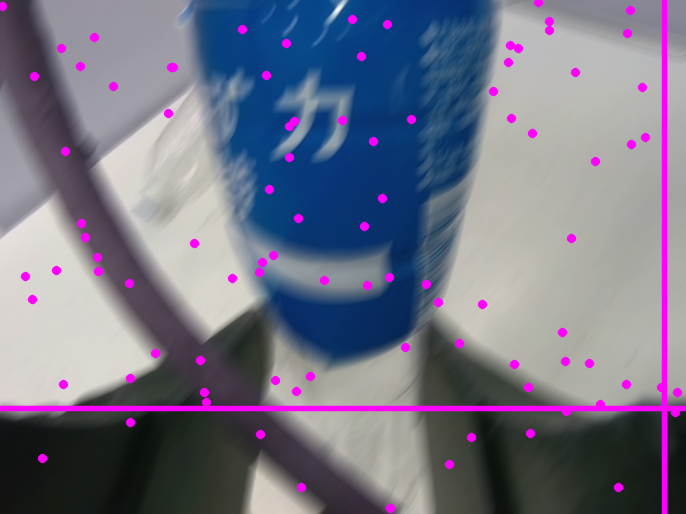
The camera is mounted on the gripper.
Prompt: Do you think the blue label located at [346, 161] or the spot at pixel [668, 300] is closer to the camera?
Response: blue label located at [346, 161]

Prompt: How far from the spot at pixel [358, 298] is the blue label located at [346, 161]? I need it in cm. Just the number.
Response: 2.8

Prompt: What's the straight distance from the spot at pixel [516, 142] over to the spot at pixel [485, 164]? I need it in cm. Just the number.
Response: 4.9

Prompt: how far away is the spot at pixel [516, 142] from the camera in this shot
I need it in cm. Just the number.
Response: 53.2

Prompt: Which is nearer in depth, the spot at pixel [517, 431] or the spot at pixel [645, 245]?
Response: spot at pixel [517, 431]

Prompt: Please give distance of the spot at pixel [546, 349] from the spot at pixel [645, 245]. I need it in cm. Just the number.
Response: 15.3

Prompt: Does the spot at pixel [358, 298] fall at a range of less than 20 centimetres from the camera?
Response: Yes.

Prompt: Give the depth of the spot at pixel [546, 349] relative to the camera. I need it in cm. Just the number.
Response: 40.0

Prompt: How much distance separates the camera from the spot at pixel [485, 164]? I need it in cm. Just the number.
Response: 52.2

